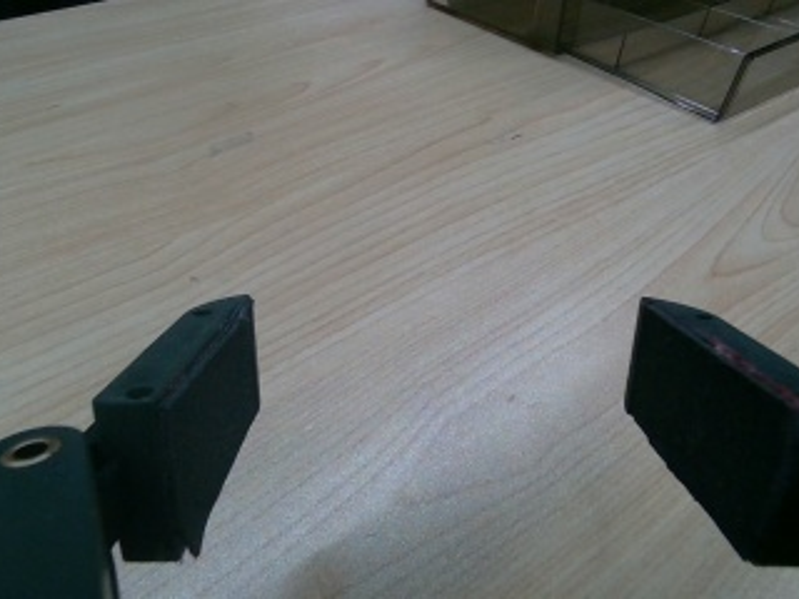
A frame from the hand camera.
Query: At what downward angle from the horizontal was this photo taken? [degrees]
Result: 45 deg
